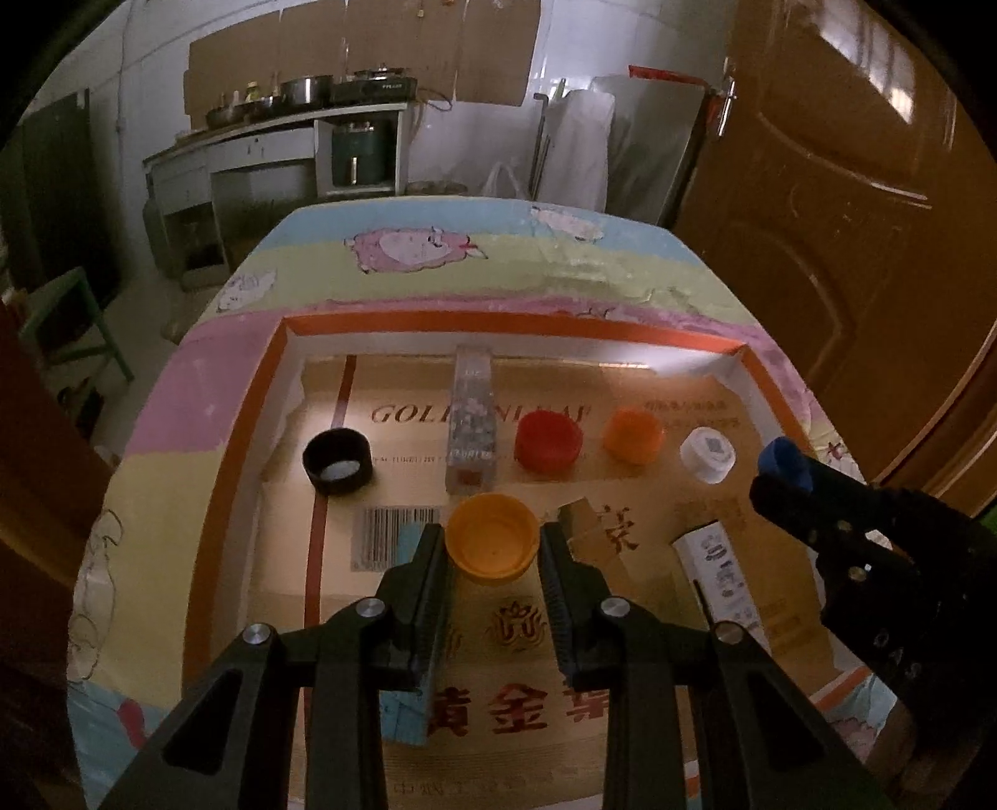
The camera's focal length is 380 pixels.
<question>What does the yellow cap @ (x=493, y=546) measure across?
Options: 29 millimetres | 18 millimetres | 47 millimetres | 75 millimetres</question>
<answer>29 millimetres</answer>
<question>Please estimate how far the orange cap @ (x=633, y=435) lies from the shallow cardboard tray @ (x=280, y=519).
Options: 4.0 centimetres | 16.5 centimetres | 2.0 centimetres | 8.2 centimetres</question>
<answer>16.5 centimetres</answer>
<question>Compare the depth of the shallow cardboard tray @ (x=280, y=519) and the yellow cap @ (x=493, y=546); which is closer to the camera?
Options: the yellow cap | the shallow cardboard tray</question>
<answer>the yellow cap</answer>
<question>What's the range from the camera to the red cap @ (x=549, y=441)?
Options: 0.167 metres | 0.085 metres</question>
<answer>0.167 metres</answer>
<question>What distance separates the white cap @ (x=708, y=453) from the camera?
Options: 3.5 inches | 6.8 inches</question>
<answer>6.8 inches</answer>
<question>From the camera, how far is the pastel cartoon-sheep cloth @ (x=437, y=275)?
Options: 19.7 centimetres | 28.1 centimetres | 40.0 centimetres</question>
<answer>28.1 centimetres</answer>
